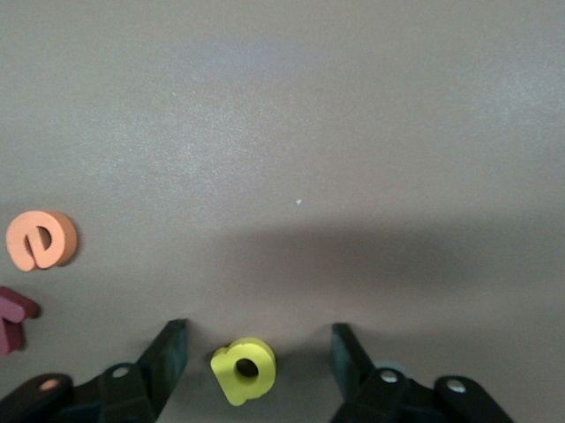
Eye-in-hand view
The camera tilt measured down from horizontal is 87°.
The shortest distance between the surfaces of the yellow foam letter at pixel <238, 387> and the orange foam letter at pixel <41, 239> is 0.075 metres.
